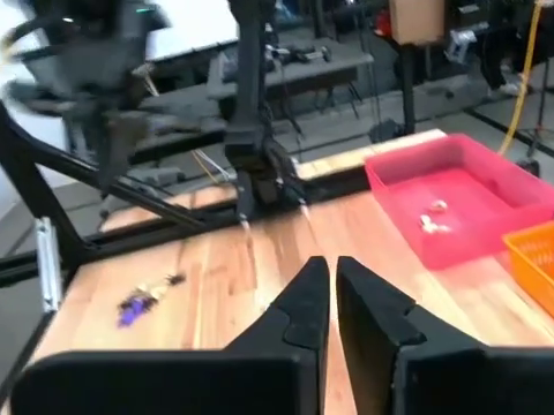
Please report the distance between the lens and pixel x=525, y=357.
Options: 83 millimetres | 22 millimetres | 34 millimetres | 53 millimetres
34 millimetres

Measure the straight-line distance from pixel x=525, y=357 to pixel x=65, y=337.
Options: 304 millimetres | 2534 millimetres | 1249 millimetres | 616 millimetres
616 millimetres

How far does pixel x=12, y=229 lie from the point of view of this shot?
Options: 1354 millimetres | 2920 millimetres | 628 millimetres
2920 millimetres

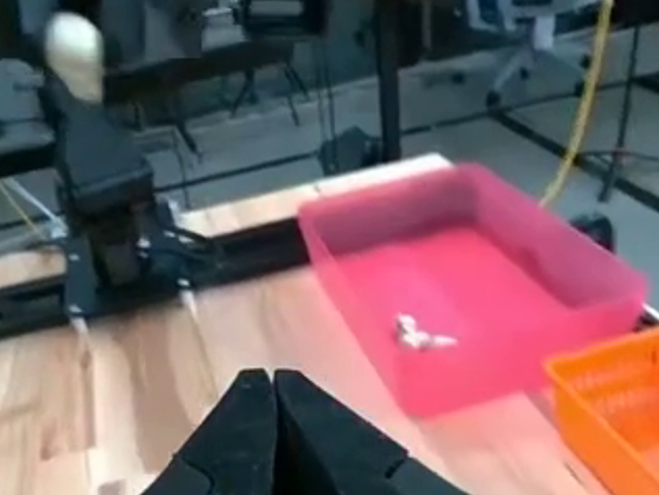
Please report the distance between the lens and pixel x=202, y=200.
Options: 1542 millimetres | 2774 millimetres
2774 millimetres

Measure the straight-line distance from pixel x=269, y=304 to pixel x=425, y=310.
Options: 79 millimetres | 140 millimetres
140 millimetres

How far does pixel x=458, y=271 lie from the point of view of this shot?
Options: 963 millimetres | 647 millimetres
647 millimetres

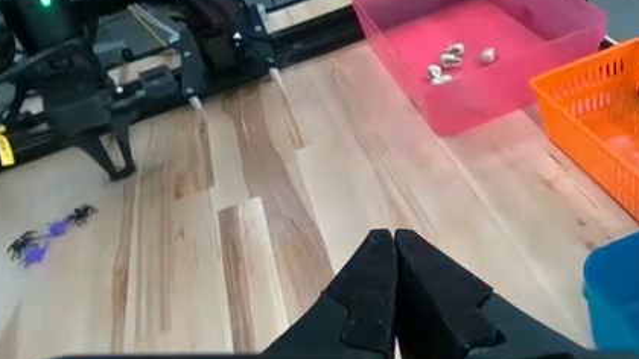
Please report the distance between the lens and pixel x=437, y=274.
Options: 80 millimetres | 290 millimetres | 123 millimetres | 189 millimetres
80 millimetres

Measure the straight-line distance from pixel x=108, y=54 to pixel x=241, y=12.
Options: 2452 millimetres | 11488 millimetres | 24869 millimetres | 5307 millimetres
2452 millimetres

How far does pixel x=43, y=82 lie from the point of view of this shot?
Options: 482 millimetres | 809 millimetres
482 millimetres

